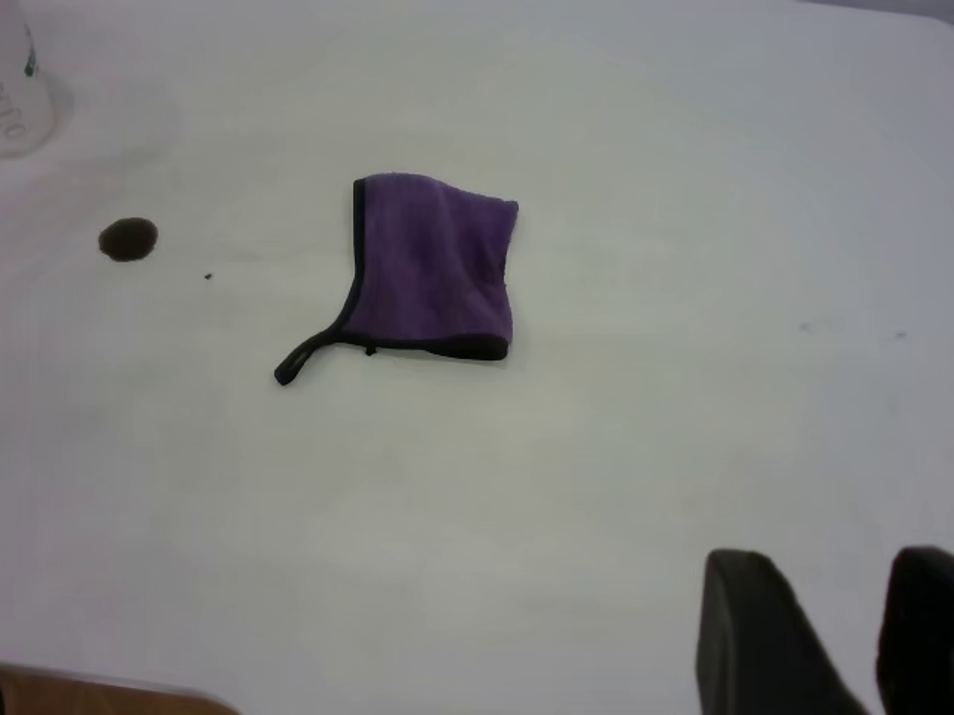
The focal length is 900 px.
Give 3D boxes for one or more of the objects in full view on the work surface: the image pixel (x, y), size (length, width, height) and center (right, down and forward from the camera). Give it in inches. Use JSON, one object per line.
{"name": "purple cloth", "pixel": [431, 253], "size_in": [5.7, 5.3, 0.7], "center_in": [-1.8, -2.1, 22.4]}

